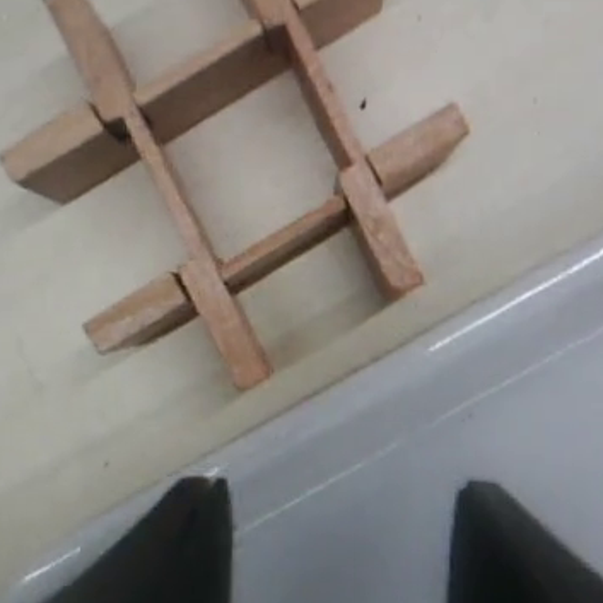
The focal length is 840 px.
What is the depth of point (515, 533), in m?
0.098
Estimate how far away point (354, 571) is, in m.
0.167
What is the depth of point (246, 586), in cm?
16.7
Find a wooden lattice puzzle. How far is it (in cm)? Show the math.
Position in the image: (101, 137)
Opposite edges: (234, 31), (234, 383)
Span in pixels = 383 - 31 = 352 px
Real span ≈ 6.0 cm
Distance = focal length × real span / span in pixels = 840 × 6.0 / 352 = 14.3 cm
